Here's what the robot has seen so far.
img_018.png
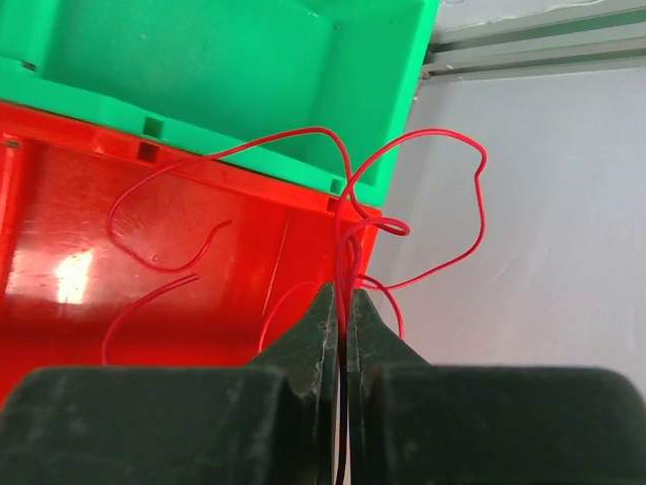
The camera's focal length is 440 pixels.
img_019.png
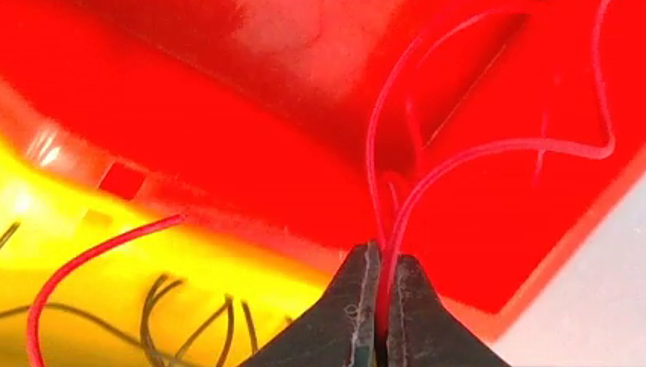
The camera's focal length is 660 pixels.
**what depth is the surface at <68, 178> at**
about 5.1 inches

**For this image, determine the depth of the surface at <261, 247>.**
about 6.0 inches

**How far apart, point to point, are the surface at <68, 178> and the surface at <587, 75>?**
about 6.0 inches

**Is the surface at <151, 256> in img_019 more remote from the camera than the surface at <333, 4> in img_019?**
no

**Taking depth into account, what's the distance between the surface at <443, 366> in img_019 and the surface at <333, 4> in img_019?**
about 6.1 inches

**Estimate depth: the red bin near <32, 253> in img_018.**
about 8.8 inches

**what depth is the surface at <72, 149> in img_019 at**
about 5.0 inches

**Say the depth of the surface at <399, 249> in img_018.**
about 14.3 inches

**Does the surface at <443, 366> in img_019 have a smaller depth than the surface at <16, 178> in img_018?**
yes

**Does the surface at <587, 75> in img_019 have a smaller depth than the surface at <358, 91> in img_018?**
yes

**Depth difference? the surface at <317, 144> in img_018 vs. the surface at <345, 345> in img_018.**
about 7.3 inches

